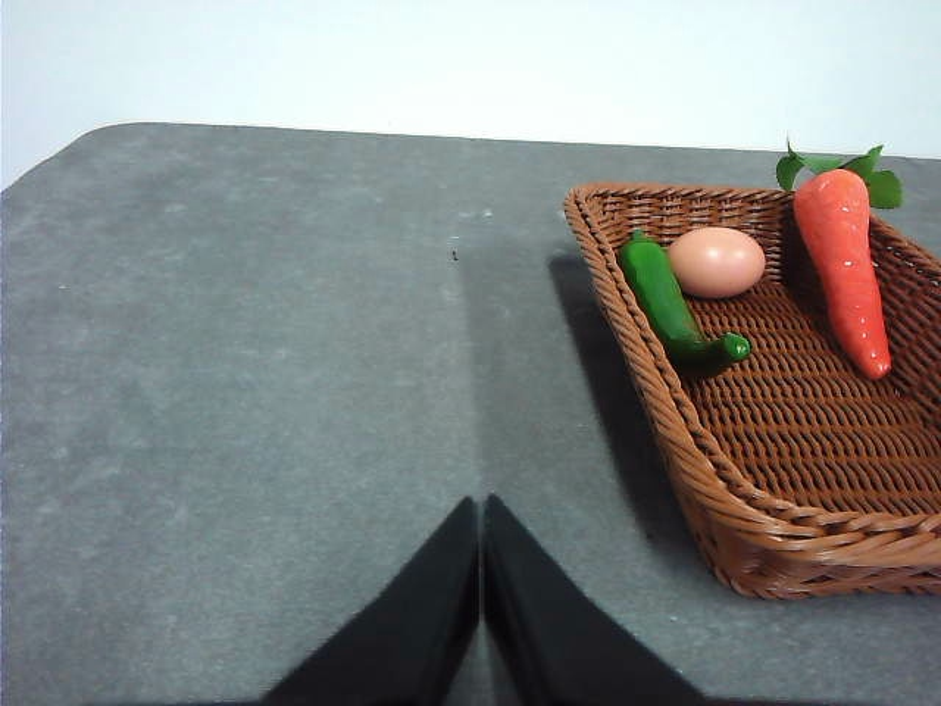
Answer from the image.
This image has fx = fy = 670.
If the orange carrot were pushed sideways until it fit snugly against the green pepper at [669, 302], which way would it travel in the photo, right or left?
left
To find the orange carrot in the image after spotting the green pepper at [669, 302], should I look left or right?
right
